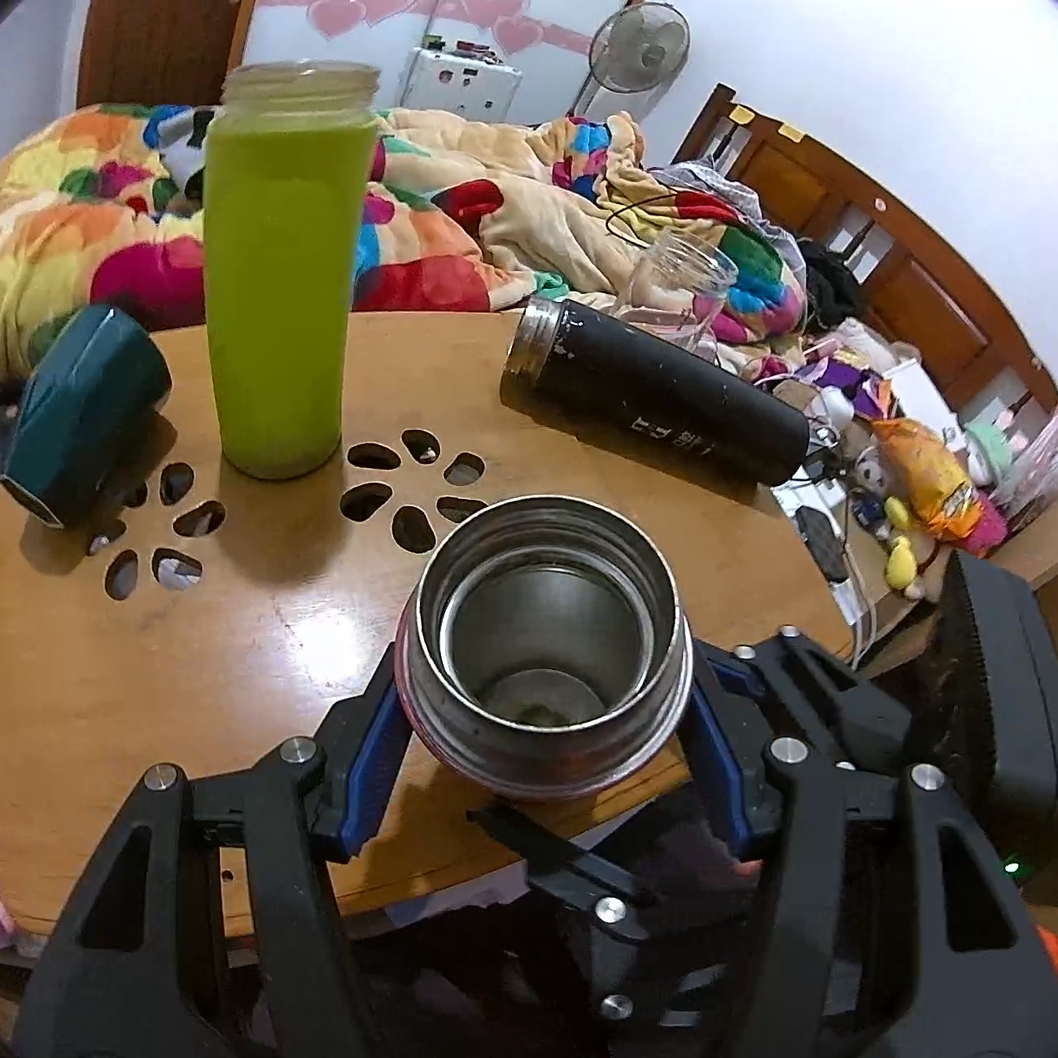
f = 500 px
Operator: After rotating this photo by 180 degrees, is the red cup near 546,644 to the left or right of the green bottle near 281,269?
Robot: left
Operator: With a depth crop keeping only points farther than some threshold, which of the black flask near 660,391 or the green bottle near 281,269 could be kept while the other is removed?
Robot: the black flask
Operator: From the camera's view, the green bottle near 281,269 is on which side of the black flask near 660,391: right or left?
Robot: left
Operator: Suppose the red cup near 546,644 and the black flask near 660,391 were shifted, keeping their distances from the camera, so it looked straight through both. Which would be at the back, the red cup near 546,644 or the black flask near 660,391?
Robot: the black flask
